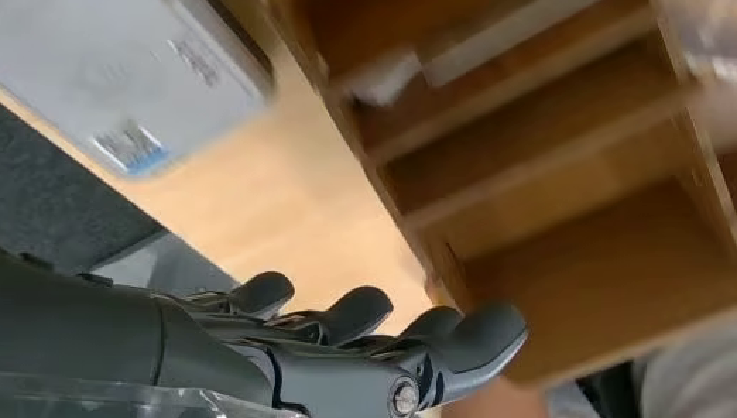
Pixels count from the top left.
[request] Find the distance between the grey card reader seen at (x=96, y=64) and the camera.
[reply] About 22.6 cm
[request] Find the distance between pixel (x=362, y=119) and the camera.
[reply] About 20.9 cm
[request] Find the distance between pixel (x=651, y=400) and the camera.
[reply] About 74.0 cm
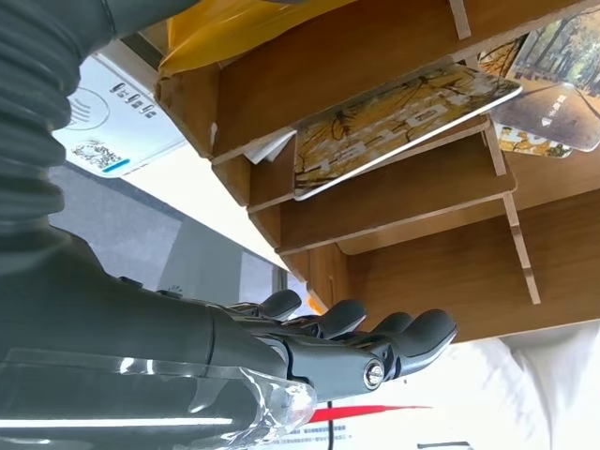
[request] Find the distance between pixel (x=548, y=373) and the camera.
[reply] About 55.0 cm
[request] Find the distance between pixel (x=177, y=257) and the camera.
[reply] About 139.9 cm
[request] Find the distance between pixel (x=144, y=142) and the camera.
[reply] About 23.0 cm
